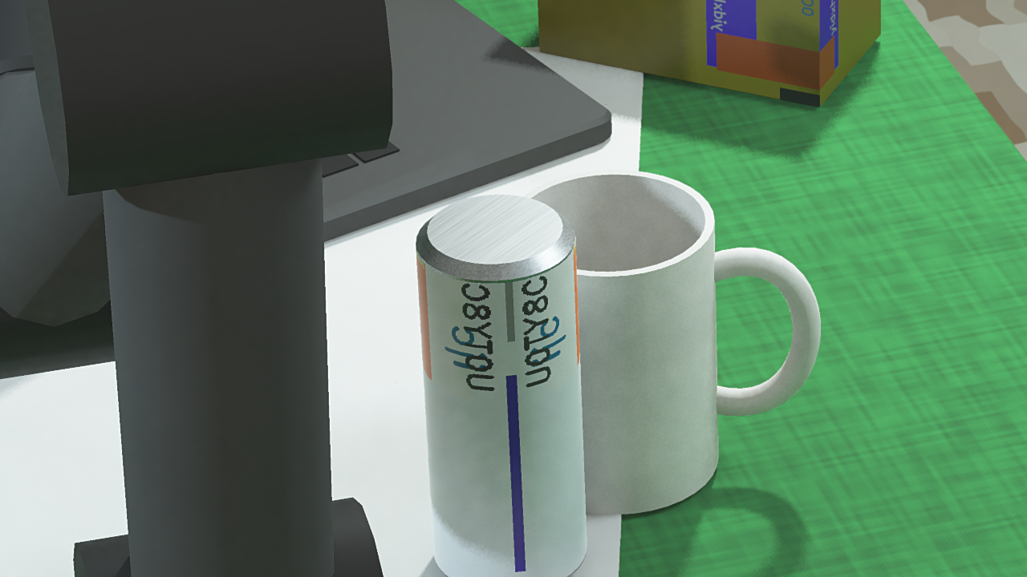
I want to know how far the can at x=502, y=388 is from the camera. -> 1.48 metres
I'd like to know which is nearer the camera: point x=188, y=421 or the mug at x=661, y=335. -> point x=188, y=421
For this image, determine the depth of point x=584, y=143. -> 1.78 metres
